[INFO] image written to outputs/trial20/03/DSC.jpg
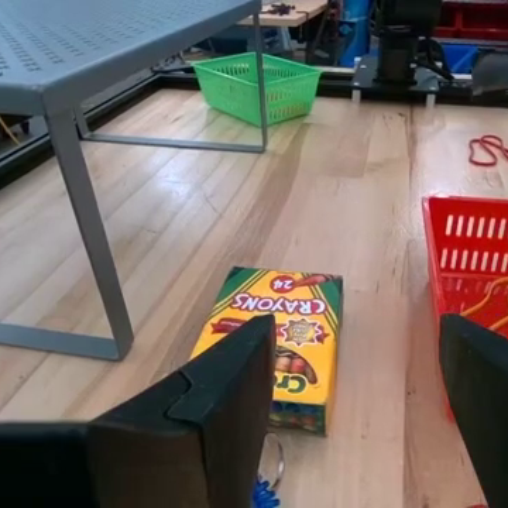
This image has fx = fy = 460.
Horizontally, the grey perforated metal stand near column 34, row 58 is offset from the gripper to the left.
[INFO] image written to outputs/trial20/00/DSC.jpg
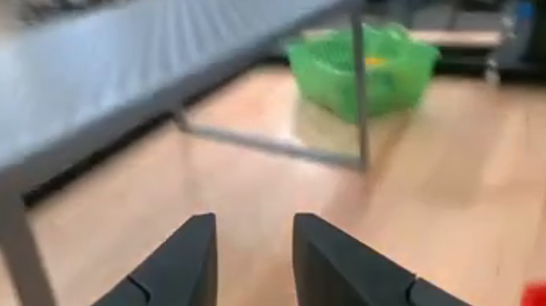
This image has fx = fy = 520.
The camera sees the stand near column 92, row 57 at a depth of 32.8 centimeters.
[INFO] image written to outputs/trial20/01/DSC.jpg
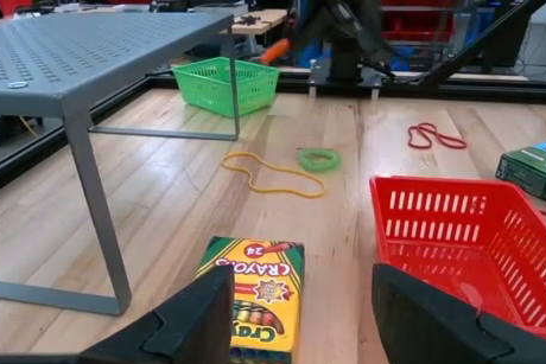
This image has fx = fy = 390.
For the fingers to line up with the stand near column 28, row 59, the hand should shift 16.9 centimeters to the left.
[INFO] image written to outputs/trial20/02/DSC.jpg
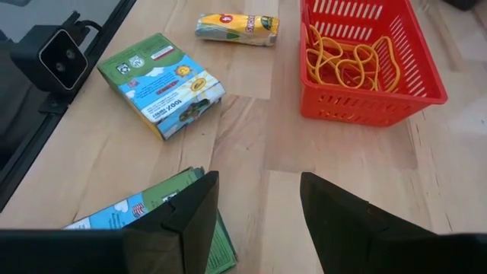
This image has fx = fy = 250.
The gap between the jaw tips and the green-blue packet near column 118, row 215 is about 11.2 centimeters.
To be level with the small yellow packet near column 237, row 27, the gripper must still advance 20.8 centimeters.
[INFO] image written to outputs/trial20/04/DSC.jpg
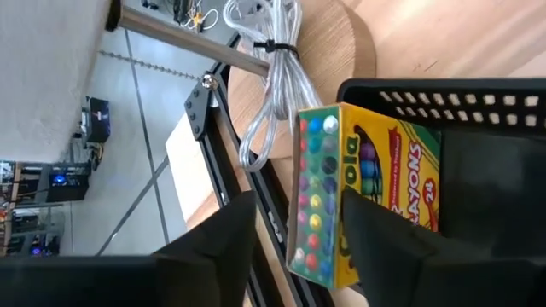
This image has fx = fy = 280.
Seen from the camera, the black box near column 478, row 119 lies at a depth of 14.6 centimeters.
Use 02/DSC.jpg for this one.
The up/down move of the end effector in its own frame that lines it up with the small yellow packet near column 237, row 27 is 7.5 centimeters up.
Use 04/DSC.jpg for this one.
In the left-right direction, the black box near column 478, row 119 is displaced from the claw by 9.8 centimeters to the right.
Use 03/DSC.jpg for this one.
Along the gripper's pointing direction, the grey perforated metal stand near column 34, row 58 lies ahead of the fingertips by 13.7 centimeters.
